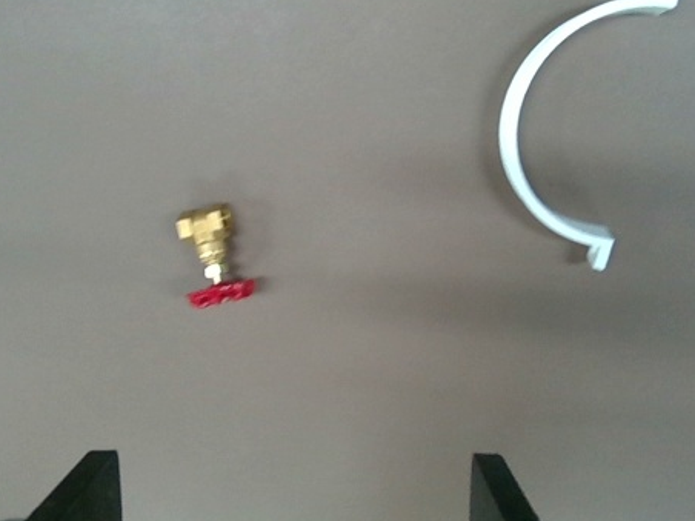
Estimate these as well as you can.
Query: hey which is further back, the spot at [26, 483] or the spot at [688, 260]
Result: spot at [26, 483]
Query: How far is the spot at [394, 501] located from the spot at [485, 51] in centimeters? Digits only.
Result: 38.2
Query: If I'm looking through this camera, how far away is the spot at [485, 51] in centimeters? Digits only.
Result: 41.4
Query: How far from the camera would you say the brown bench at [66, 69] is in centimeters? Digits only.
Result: 43.3
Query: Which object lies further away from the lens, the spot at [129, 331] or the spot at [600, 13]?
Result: spot at [129, 331]
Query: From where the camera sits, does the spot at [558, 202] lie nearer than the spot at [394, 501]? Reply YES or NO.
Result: YES
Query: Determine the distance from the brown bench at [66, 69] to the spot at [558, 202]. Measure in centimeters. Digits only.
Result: 37.6
